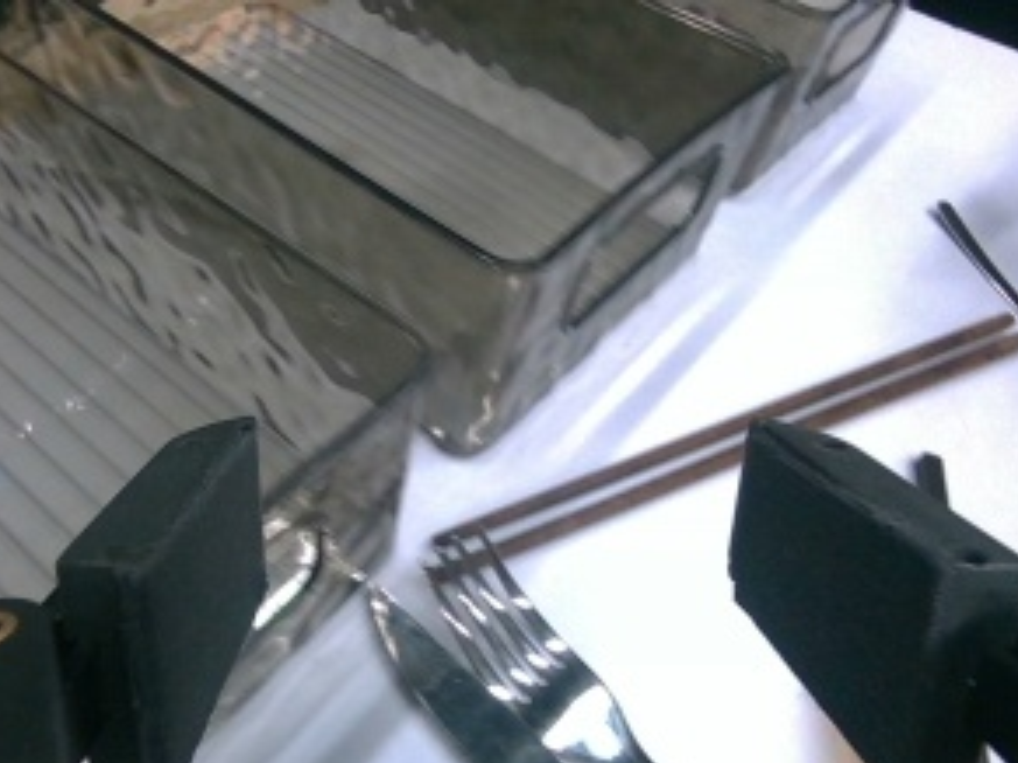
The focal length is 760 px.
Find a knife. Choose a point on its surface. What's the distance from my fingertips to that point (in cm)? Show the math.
Where the fingertips would meet: pixel (495, 470), depth ≈ 11.4 cm
Knife: pixel (495, 736), depth ≈ 17.7 cm
Forward = object depth - fingertip depth = 17.7 - 11.4 = 6.3 cm
Right of the fingertips ≈ 0.5 cm
Down from the fingertips ≈ 6.6 cm
Distance = √(forward² + right² + down²) = √(6.3² + 0.5² + 6.6²) = 9.1 cm
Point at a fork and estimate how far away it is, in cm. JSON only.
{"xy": [536, 673], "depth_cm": 18.8}
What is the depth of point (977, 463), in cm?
25.2
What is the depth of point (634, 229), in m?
0.244
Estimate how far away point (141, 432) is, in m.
0.219
